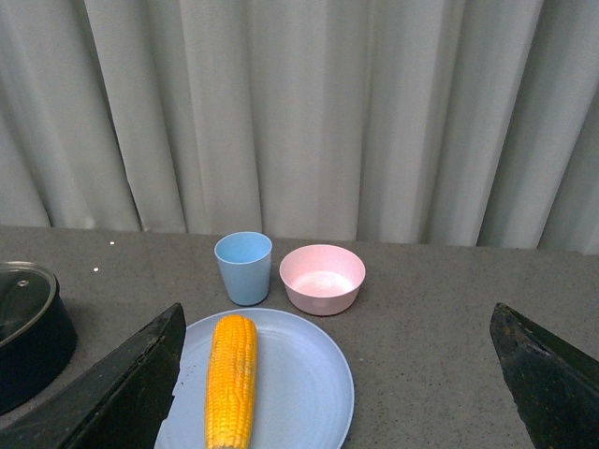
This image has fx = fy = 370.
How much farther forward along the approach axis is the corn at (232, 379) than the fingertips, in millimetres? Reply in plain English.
The approach-axis offset between the TCP and the corn at (232, 379) is 166 millimetres.
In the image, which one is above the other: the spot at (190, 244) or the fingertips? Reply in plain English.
In the image, the spot at (190, 244) is above the fingertips.
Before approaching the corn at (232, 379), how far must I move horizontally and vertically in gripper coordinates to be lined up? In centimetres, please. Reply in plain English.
Aligning the claw with the corn at (232, 379) in the gripper's frame takes 7.5 centimetres to the left and 24.2 centimetres down.
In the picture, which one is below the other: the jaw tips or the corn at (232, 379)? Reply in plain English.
The corn at (232, 379) appears below the jaw tips in the picture.
